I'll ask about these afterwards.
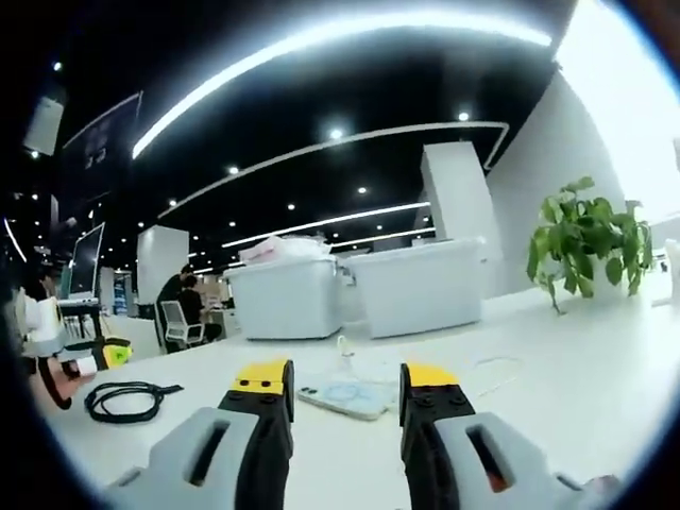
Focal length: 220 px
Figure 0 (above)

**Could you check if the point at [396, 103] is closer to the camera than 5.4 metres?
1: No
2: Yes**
2

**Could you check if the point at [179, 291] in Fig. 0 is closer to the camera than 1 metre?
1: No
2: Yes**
1

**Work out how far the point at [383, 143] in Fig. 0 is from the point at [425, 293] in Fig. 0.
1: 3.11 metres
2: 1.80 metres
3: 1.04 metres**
1

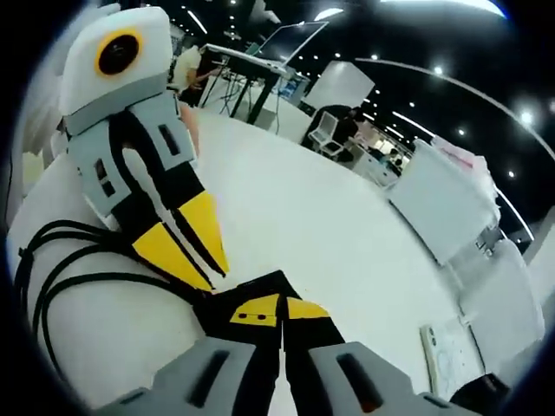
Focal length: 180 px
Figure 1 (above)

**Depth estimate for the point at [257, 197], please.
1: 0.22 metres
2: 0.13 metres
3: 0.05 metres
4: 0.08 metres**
1

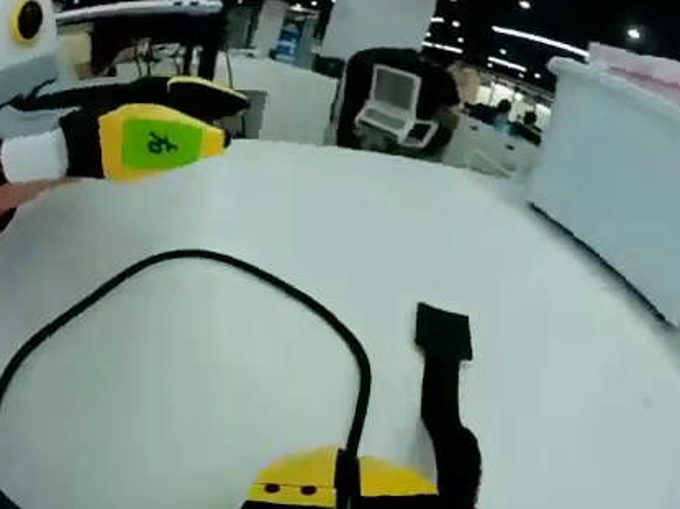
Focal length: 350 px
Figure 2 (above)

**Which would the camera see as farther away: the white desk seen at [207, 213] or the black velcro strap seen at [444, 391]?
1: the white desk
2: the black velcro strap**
1

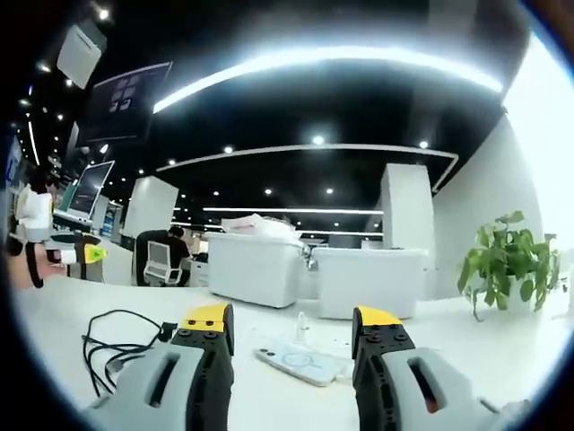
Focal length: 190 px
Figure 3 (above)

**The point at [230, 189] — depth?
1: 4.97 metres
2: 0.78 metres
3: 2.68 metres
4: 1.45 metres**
1

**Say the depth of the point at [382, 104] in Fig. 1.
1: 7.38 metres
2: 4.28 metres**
2

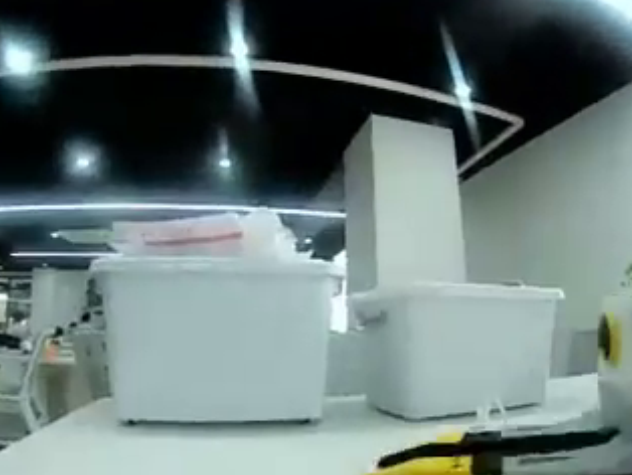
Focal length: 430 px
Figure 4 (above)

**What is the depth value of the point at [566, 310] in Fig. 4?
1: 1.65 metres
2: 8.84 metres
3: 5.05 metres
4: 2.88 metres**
4

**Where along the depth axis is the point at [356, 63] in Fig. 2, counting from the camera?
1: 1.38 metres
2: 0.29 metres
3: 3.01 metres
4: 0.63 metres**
3

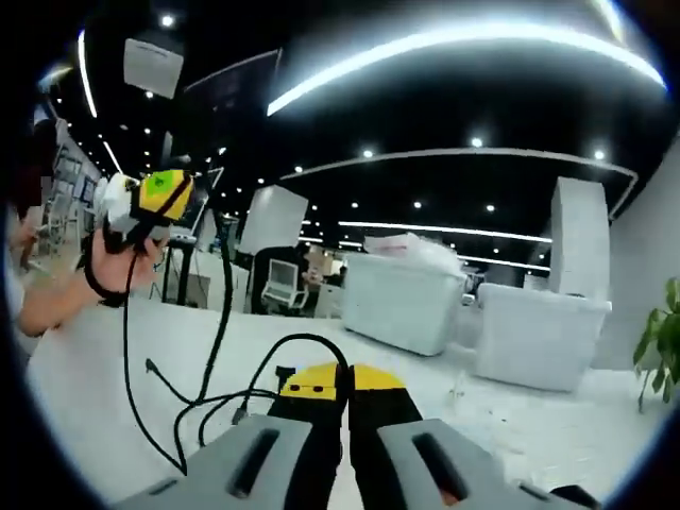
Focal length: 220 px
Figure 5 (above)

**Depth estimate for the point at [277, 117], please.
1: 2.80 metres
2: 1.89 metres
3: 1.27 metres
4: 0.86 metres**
1

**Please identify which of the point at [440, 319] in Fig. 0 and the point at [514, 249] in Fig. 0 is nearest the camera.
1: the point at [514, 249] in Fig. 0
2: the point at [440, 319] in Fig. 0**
2

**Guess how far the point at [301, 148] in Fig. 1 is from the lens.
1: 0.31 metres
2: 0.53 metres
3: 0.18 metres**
2

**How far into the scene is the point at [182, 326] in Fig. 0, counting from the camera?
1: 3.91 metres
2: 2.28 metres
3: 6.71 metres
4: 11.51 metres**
2

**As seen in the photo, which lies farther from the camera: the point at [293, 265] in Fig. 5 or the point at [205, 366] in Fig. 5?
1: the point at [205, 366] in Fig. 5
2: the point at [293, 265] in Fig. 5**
2

